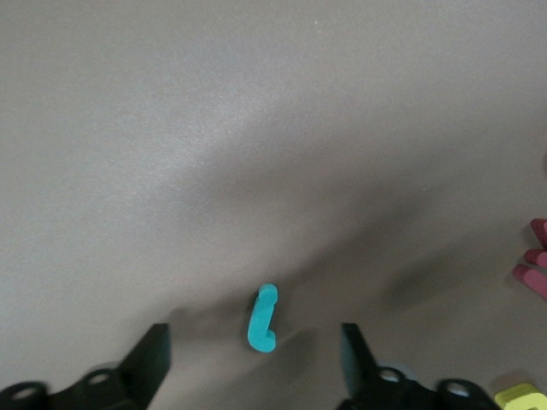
Length of the straight line joining the surface at (x=286, y=343) and the surface at (x=107, y=304)? (in millimetres) Answer: Going straight from the surface at (x=286, y=343) to the surface at (x=107, y=304) covers 94 millimeters.
Length of the straight line joining the surface at (x=423, y=295) and the surface at (x=108, y=271)? (in millimetres) Answer: Going straight from the surface at (x=423, y=295) to the surface at (x=108, y=271) covers 161 millimeters.
Length of the straight line joining the surface at (x=257, y=354) and the surface at (x=138, y=160)? (in millimetres) Answer: Going straight from the surface at (x=257, y=354) to the surface at (x=138, y=160) covers 114 millimeters.
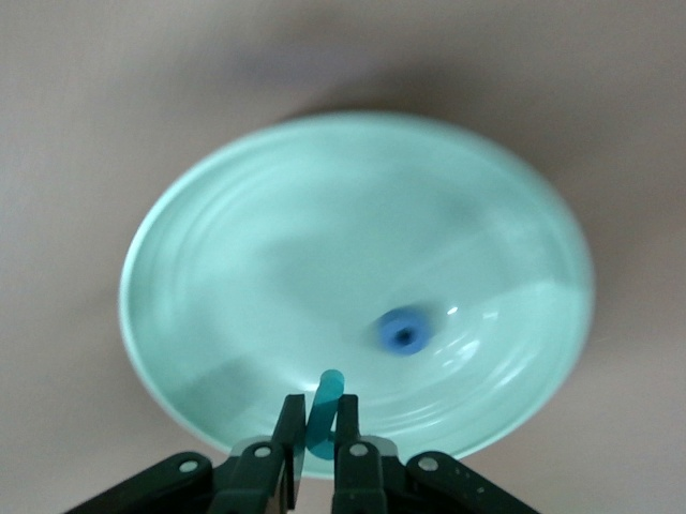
Length of the straight line joining the surface at (x=610, y=247) and the surface at (x=614, y=162)? (in millimetres) Answer: Going straight from the surface at (x=610, y=247) to the surface at (x=614, y=162) covers 41 millimeters.
Length of the straight line joining the surface at (x=99, y=29) and the surface at (x=526, y=317)? (in millimetres) Answer: Going straight from the surface at (x=99, y=29) to the surface at (x=526, y=317) covers 202 millimeters.
Length of the straight line joining the surface at (x=599, y=452) and the surface at (x=212, y=306)? (in millimetres) Answer: Going straight from the surface at (x=599, y=452) to the surface at (x=212, y=306) covers 256 millimeters.
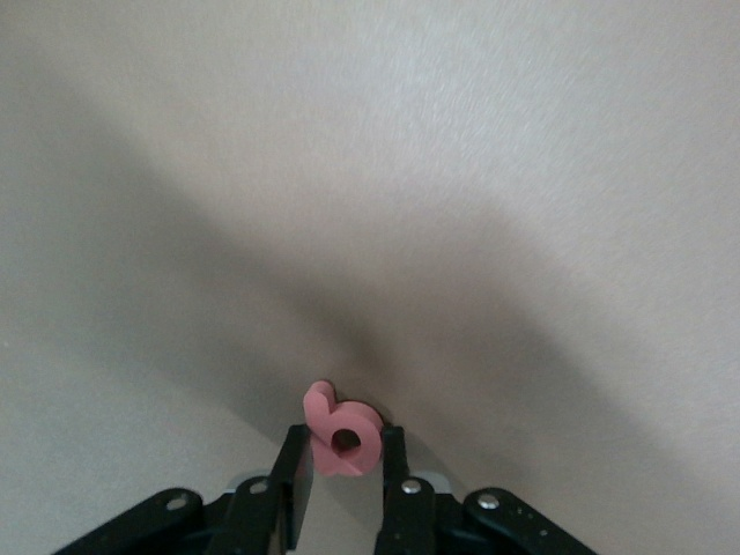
Length of the straight line joining the surface at (x=423, y=448) and the surface at (x=468, y=104)? (in millimetres) Answer: Going straight from the surface at (x=423, y=448) to the surface at (x=468, y=104) covers 116 millimeters.
Length of the straight line joining the surface at (x=663, y=252) and the surface at (x=539, y=239)? (in millimetres) Answer: Going straight from the surface at (x=663, y=252) to the surface at (x=539, y=239) covers 37 millimeters.
Length of the straight line joining the surface at (x=434, y=45) and the surface at (x=228, y=227)? (in millimetres) Answer: Going straight from the surface at (x=434, y=45) to the surface at (x=228, y=227) covers 88 millimeters.
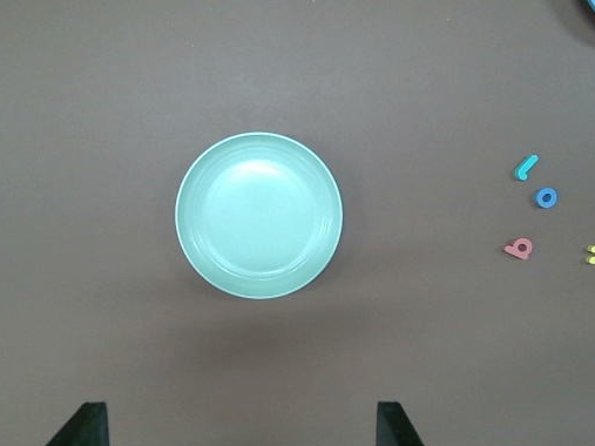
Length of the straight line joining the surface at (x=266, y=344) and the surface at (x=150, y=356)? (in millimetres) Answer: Going straight from the surface at (x=266, y=344) to the surface at (x=150, y=356) covers 152 millimeters.
Length of the straight line joining the surface at (x=241, y=362) and the surface at (x=466, y=169)? (in millimetres) Answer: Going straight from the surface at (x=241, y=362) to the surface at (x=466, y=169) covers 374 millimeters.
Length of the straight line joining the surface at (x=204, y=69) and the surface at (x=534, y=90)? (in millimetres) Answer: Going straight from the surface at (x=204, y=69) to the surface at (x=534, y=90) covers 397 millimeters.
